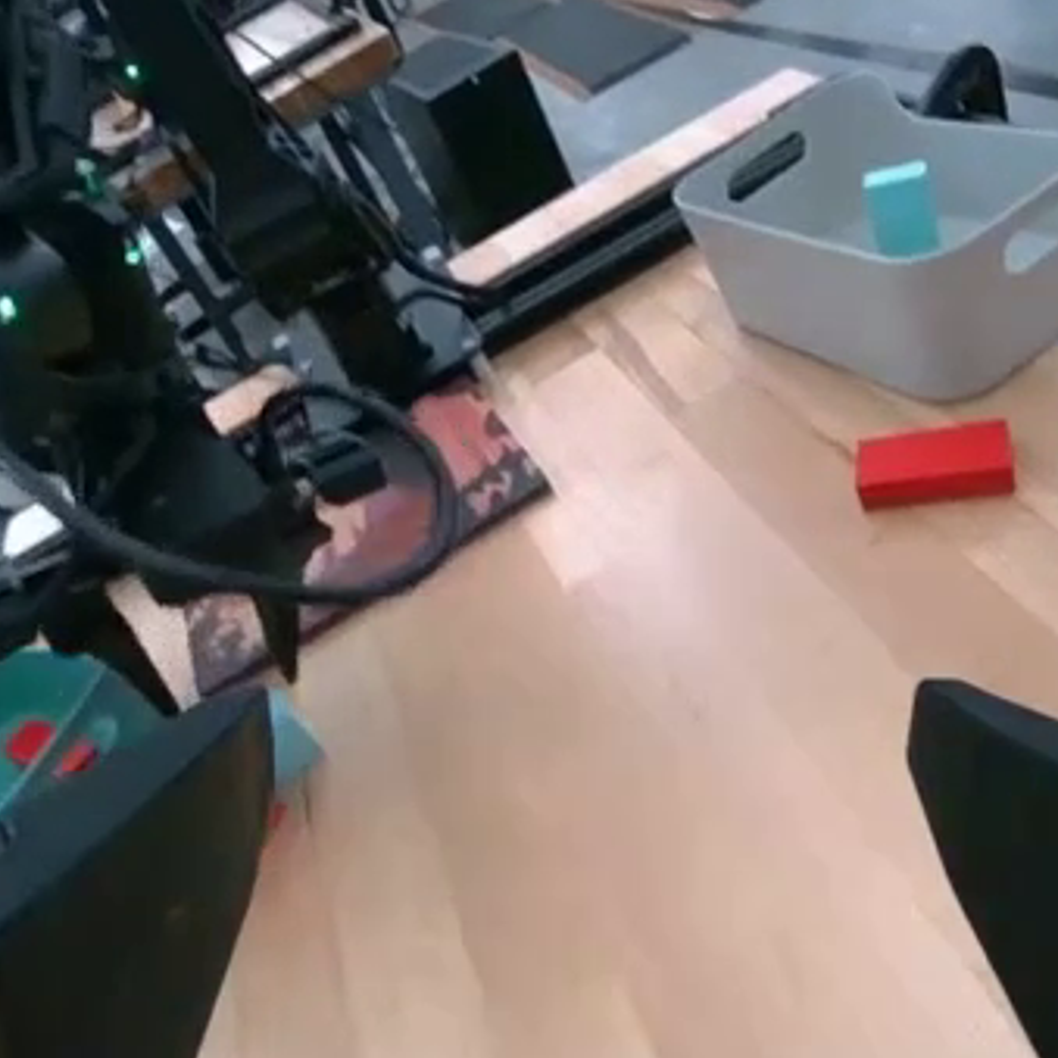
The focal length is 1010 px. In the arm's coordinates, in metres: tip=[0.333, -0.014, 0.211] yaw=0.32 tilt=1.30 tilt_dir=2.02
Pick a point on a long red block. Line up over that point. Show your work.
Long red block: at (944, 463)
Where the gripper would land: below the picture
Offset right in the picture ≈ 0.089 m
Offset up in the picture ≈ 0.271 m
Picture right, in the arm's axes = (cos(yaw), sin(yaw)) = (cos(0.32), sin(0.32)) = (0.949, 0.315)
Picture up, in the arm's axes = (-sin(yaw), cos(yaw)) = (-0.315, 0.949)
Move = offset right · picture right + offset up · picture up = 0.089 · (0.949, 0.315) + 0.271 · (-0.315, 0.949) = (-0.001, 0.285) m
Target = tip + move = (0.333, -0.014) + (-0.001, 0.285) = (0.332, 0.271) m
Distance to move = √((-0.001)² + 0.285²) = 0.285 m
Lined up already (within 0.02 m)? 0.285 ≥ 0.02, so no
